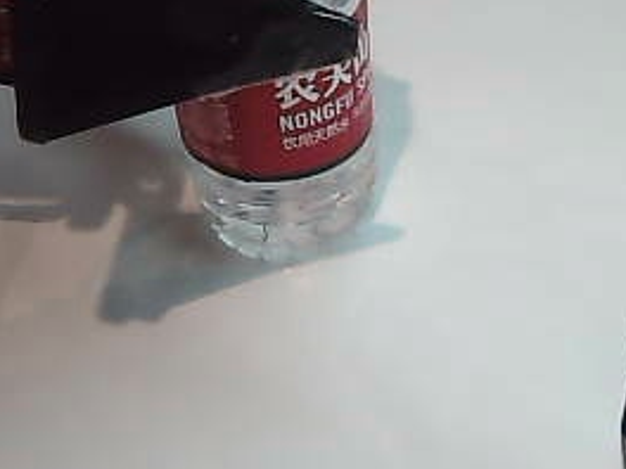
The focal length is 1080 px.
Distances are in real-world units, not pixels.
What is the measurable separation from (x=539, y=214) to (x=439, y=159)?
0.154 feet

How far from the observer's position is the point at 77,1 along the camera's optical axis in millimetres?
287

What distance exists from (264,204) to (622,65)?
0.167 m

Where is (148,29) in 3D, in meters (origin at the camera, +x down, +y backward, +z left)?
(-0.052, -0.291, 0.041)

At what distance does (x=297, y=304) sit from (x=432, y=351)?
0.050 meters

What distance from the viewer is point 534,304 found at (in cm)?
34.4

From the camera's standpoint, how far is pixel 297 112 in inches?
12.73

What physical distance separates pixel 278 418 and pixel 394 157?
0.399 ft

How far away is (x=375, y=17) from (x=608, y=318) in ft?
0.628

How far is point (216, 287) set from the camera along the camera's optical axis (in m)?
0.370

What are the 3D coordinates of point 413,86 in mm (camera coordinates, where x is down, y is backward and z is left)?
(-59, -434, -40)

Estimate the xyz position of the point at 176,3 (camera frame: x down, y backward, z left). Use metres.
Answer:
(-0.058, -0.288, 0.034)

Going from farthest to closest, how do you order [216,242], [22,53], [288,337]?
[216,242] > [288,337] > [22,53]

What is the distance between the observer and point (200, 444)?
0.325 m

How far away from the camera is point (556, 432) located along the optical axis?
0.307m

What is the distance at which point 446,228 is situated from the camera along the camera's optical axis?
0.374m

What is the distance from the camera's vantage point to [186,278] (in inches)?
14.79

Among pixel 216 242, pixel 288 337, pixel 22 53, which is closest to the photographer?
pixel 22 53

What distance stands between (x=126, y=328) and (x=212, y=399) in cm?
4.4

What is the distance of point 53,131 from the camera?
304 mm

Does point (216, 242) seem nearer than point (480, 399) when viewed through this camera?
No

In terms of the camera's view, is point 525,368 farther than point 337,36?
Yes

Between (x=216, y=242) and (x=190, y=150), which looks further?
(x=216, y=242)
